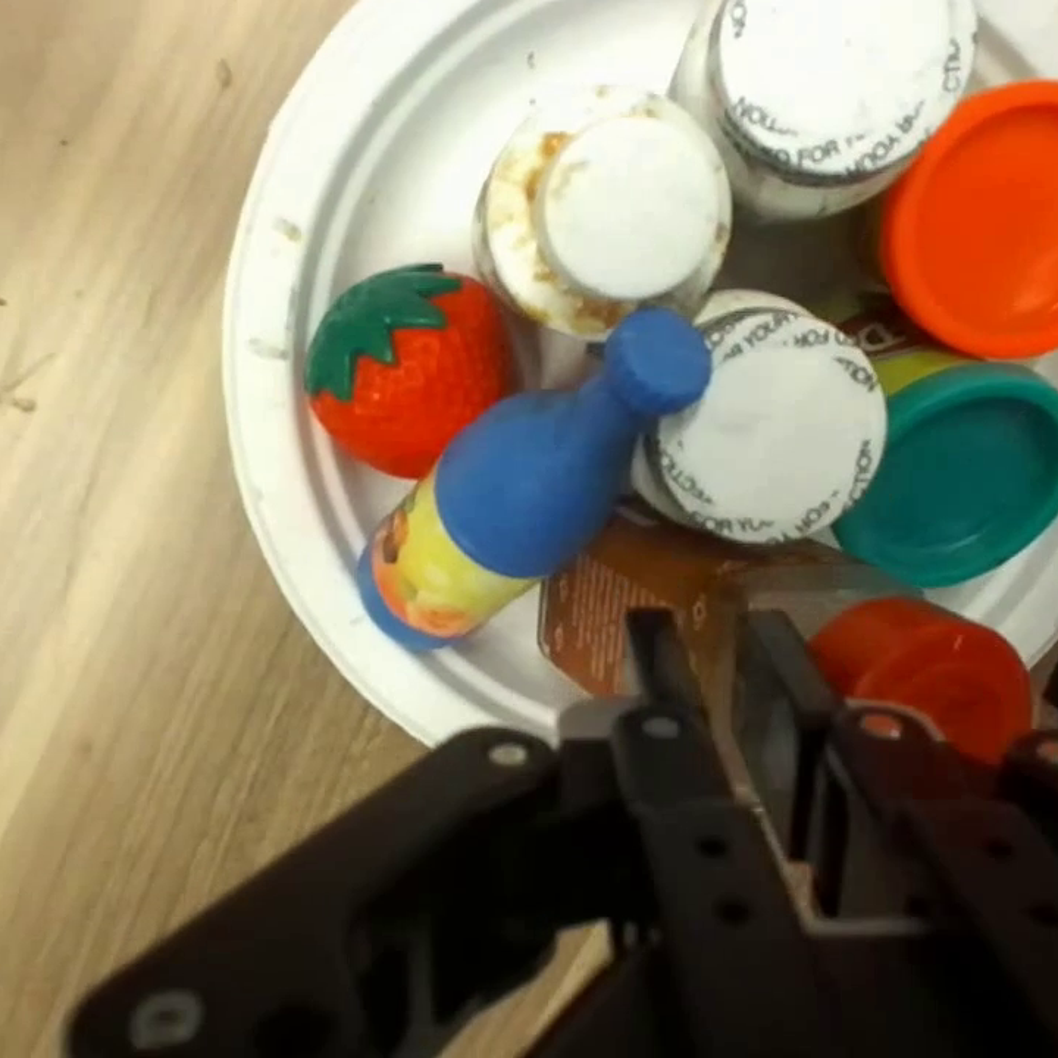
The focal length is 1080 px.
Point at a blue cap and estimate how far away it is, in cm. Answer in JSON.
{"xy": [653, 350], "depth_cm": 15.8}
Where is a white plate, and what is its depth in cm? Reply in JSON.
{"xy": [425, 78], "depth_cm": 23.4}
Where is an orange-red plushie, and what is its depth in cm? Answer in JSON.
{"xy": [412, 354], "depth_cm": 21.3}
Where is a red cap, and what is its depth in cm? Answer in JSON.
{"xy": [1019, 225], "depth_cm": 20.7}
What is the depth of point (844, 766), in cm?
12.1
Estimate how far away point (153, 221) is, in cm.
24.6
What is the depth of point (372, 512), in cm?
25.6
